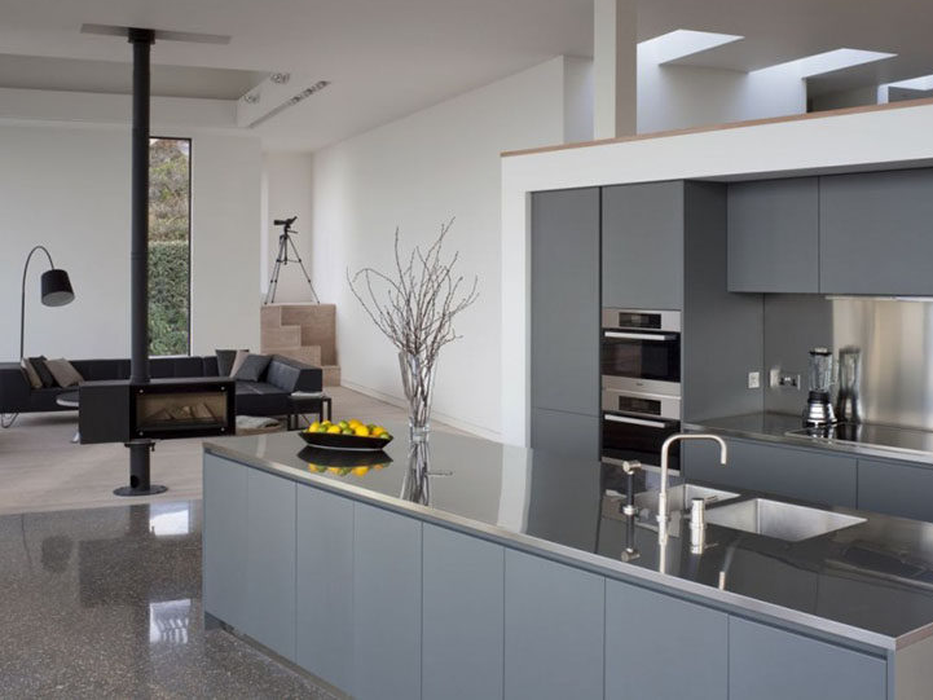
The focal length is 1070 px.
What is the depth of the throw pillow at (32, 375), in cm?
1065.6
